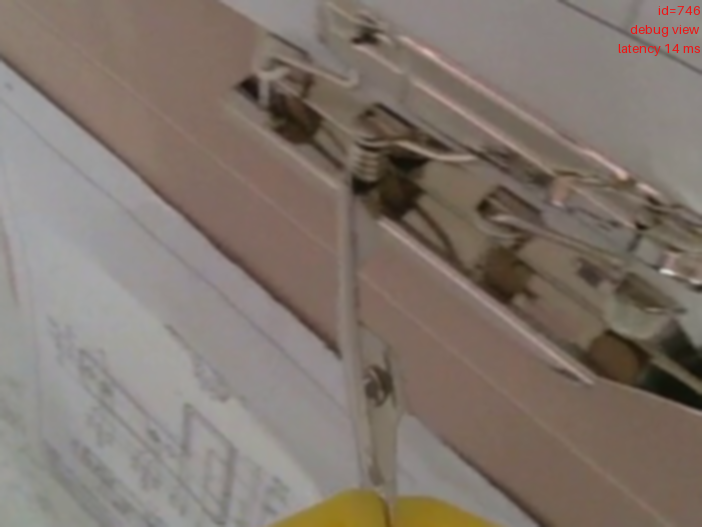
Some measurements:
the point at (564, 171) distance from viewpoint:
10.9 cm.
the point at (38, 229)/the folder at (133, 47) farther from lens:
The point at (38, 229).
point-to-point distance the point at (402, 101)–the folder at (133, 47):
7.5 cm.
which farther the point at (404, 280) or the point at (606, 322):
The point at (404, 280).
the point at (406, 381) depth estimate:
15.5 cm.
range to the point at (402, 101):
12.3 cm.
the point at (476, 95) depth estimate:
11.4 cm.
